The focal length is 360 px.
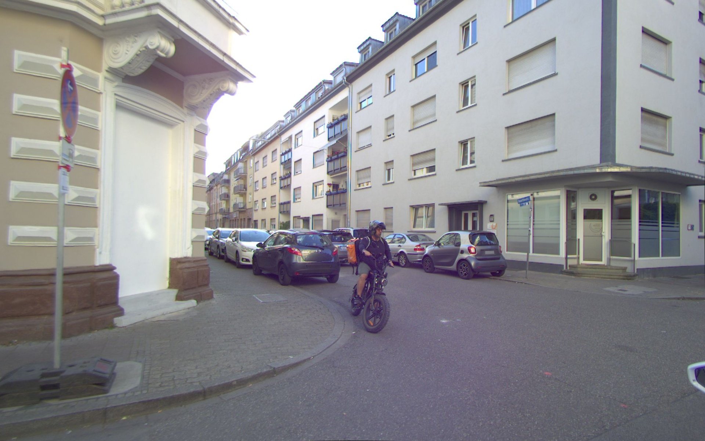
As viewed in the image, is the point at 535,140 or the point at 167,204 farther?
the point at 535,140

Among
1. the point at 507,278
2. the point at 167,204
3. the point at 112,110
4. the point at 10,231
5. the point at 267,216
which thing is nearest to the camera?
the point at 10,231

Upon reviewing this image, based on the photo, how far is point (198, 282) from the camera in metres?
7.20

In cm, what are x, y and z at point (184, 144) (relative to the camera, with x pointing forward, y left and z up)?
(694, 329, 146)

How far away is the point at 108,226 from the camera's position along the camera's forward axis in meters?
5.76

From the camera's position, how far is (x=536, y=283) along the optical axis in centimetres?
1035

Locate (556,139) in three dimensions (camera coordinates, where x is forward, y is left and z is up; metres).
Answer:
(13.10, -7.27, 2.91)

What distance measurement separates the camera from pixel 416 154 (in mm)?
20418

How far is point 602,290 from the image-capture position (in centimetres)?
975

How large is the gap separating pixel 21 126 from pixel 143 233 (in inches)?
89.8

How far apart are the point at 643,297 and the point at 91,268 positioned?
11.0m

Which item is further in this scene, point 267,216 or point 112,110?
point 267,216

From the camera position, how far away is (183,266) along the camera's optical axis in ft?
22.4

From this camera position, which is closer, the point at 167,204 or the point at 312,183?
the point at 167,204

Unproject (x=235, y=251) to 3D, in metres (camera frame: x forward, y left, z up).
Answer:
(13.78, 4.58, -1.04)

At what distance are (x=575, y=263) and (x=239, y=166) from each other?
182 feet

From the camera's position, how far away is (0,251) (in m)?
4.55

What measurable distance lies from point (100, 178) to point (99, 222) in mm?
632

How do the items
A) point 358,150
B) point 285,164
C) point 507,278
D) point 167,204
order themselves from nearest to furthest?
1. point 167,204
2. point 507,278
3. point 358,150
4. point 285,164

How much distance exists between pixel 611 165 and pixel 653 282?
140 inches

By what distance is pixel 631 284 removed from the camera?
10.5 m

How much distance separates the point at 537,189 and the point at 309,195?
23017 millimetres

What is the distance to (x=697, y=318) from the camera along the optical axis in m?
6.28
